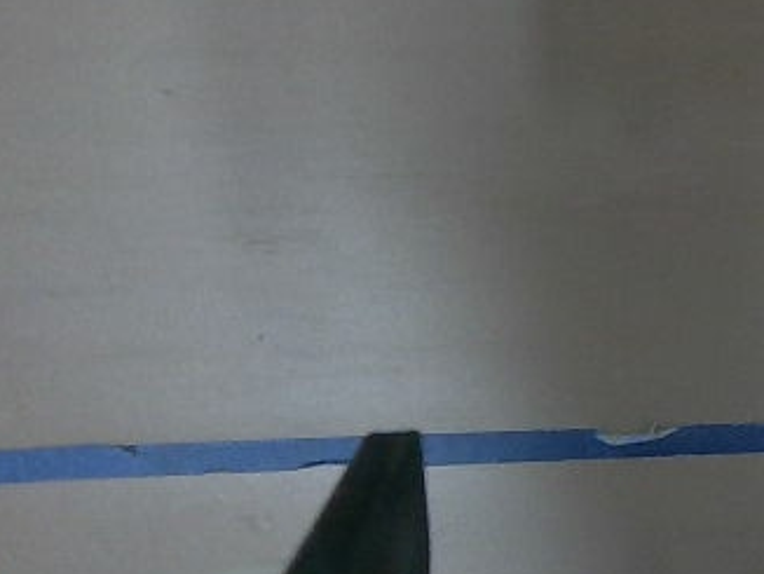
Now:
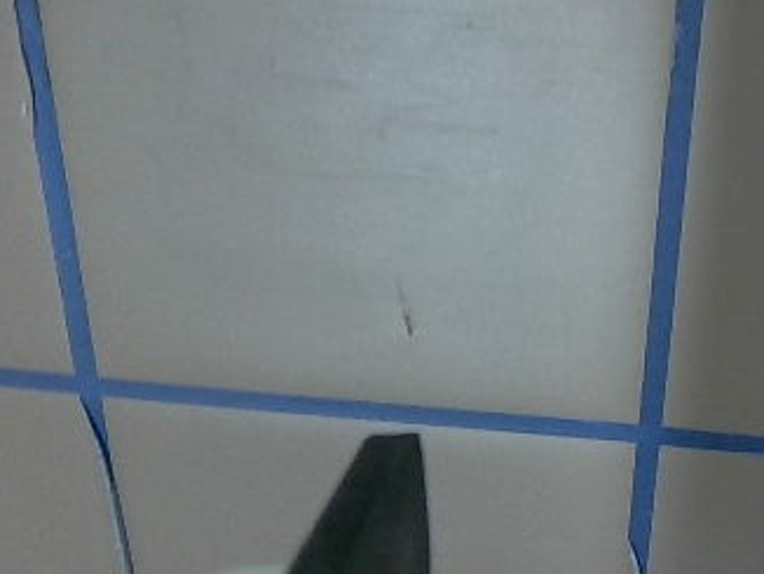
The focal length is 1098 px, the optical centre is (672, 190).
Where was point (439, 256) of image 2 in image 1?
out of view
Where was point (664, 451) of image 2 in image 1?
out of view
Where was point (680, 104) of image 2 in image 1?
out of view
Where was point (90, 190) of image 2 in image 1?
out of view
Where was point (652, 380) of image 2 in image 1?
out of view
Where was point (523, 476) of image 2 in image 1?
out of view
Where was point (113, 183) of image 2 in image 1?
out of view
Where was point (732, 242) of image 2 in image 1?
out of view
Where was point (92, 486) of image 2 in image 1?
out of view
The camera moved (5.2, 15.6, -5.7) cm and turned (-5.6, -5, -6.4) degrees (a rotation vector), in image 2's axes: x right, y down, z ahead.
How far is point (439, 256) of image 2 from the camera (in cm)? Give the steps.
Same point in image 1: out of view, so can't triangulate
Estimated depth ≈ 42.7 cm
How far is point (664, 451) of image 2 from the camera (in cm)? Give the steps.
Same point in image 1: out of view, so can't triangulate
Estimated depth ≈ 46.4 cm
